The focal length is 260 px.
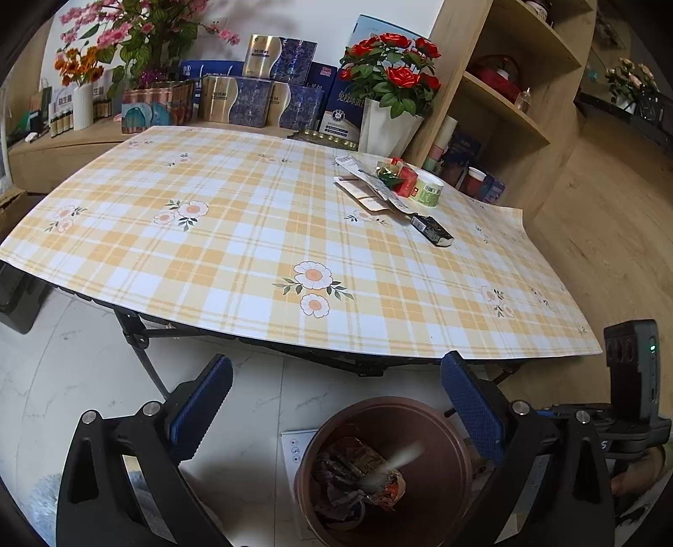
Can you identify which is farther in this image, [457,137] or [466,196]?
[457,137]

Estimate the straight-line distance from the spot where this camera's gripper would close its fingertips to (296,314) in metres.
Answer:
0.094

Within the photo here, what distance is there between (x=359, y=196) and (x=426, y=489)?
51.9 centimetres

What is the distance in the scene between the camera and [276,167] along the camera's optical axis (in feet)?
1.402

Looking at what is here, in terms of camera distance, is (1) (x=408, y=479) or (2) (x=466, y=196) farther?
(2) (x=466, y=196)

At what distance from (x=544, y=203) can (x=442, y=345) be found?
88.9 centimetres

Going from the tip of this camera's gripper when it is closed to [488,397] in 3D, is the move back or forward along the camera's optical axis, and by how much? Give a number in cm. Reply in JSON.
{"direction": "back", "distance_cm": 6.0}

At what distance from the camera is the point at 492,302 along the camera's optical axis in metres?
0.329

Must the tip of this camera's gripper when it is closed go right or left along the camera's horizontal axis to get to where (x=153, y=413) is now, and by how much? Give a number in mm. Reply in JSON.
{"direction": "left", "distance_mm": 57}

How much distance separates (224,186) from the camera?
332 millimetres

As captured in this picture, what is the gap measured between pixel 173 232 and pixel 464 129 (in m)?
1.105

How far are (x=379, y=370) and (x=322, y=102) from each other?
83.3 cm

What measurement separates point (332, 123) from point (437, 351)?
33.80 inches

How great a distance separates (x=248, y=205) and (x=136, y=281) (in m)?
0.176

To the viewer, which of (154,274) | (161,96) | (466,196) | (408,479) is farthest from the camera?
(466,196)

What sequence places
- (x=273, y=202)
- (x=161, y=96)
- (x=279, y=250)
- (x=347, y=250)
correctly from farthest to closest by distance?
(x=161, y=96), (x=273, y=202), (x=347, y=250), (x=279, y=250)

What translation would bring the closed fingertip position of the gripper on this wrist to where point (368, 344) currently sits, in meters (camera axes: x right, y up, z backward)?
(0.030, -0.021, -0.087)

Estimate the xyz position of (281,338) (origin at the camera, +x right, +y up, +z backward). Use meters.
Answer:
(-0.042, -0.046, -0.197)

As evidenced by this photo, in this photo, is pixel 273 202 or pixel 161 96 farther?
pixel 161 96

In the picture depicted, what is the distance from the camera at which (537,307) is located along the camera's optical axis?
37.3 cm

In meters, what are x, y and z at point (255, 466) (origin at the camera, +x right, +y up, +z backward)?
(-0.188, -0.442, -0.474)

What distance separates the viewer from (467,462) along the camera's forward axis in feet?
0.942

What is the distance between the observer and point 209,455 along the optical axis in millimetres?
455

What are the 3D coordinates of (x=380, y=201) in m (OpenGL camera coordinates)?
(0.075, 0.127, -0.404)

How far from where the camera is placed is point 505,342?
275 millimetres

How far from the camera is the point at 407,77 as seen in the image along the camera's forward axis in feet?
1.474

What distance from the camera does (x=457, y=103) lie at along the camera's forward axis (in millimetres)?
776
